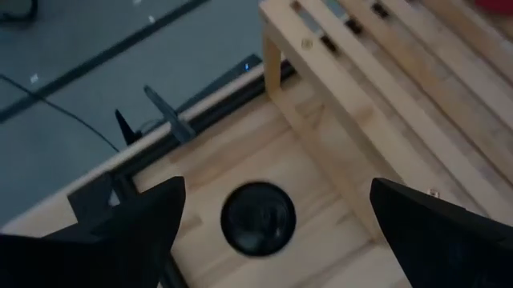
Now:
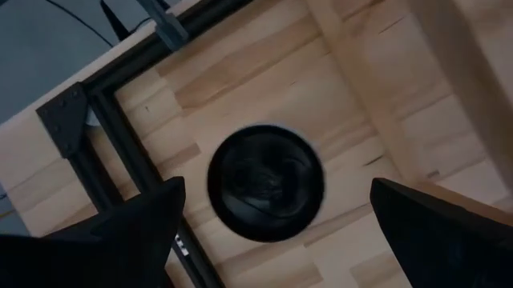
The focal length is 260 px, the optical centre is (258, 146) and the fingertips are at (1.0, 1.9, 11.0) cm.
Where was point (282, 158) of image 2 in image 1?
[269, 200]
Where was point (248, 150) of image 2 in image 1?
[246, 198]
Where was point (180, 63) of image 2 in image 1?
[187, 153]
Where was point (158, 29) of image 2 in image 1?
[173, 128]
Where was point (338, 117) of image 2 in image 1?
[311, 186]
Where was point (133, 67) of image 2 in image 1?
[150, 157]
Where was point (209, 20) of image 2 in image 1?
[210, 121]
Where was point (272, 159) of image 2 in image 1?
[263, 200]
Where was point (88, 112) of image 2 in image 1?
[111, 194]
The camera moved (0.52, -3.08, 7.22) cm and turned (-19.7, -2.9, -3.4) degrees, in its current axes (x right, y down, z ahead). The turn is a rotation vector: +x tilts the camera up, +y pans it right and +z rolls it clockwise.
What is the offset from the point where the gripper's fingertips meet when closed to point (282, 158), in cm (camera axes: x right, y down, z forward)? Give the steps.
Same point in image 1: (269, 200)
Lens distortion: small
Without the rotation = (269, 200) rotated by (19.7, 2.9, 3.4) degrees = (282, 111)
Shift in y = 111 - 158 = -47 px
Pixels from centre = 111 - 146 = -35 px
Depth = (focal length · move down - pixels from centre · move ahead) / shift = (260 · (-3.08) - (-35) · 7.22) / (-47) = (-800.8 - (-252.7)) / (-47) = -548.1 / (-47) = 11.7 cm
Right of the camera = (x - centre x) · depth / focal length = (282 - 258) · 11.7 / 260 = 1.1 cm
Down from the camera = (y - centre y) · depth / focal length = (158 - 146) · 11.7 / 260 = 0.5 cm
Offset = (right, down, depth) - fingertips = (1.1, 0.5, 11.7) - (1.0, 1.9, 11.0) = (0.1, -1.4, 0.7) cm
Is that point where the fingertips would close? maybe
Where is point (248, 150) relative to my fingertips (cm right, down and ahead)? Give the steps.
Same point in image 1: (246, 198)
Lens distortion: small
Without the rotation = (246, 198) rotated by (19.7, 2.9, 3.4) degrees = (259, 107)
Shift in y = 107 - 150 = -43 px
Pixels from centre = 107 - 146 = -39 px
Depth = (focal length · move down - pixels from centre · move ahead) / shift = (260 · (-3.08) - (-39) · 7.22) / (-43) = (-800.8 - (-281.58)) / (-43) = -519.22 / (-43) = 12.1 cm
Right of the camera = (x - centre x) · depth / focal length = (248 - 258) · 12.1 / 260 = -0.5 cm
Down from the camera = (y - centre y) · depth / focal length = (150 - 146) · 12.1 / 260 = 0.2 cm
Offset = (right, down, depth) - fingertips = (-0.5, 0.2, 12.1) - (1.0, 1.9, 11.0) = (-1.5, -1.7, 1.1) cm
Is that point where the fingertips would close? no
